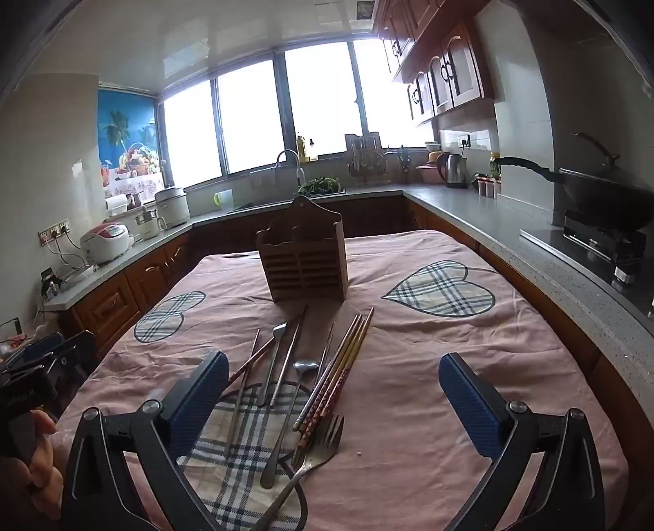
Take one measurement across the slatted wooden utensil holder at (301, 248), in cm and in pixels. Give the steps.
Real span ≈ 18.9 cm
Edges: (296, 197), (305, 298)
Span in the image = sqrt((305 - 296)^2 + (298 - 197)^2) = 101 px
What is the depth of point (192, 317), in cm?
44.5
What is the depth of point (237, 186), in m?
1.957
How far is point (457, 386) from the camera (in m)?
0.087
